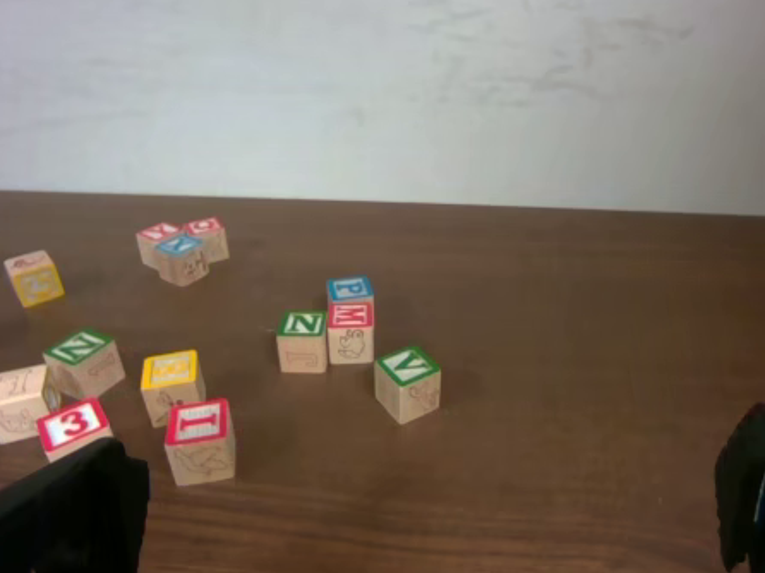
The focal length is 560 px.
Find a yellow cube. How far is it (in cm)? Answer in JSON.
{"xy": [33, 271], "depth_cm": 43.3}
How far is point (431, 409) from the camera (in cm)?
34.3
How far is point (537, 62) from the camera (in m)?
0.55
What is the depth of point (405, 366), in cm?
33.4
